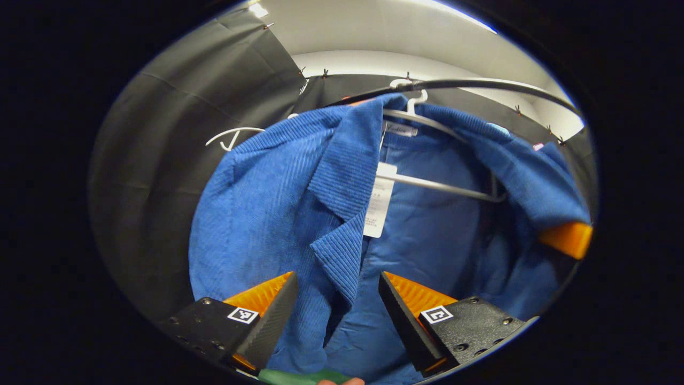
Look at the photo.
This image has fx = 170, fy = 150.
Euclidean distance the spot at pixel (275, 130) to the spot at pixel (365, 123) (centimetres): 10.8
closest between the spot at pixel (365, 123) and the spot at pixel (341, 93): spot at pixel (365, 123)
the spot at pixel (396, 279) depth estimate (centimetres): 12.1
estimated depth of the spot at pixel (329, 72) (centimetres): 93.9
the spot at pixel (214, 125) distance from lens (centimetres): 46.3
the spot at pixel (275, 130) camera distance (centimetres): 18.3
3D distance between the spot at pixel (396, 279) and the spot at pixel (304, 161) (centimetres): 15.3
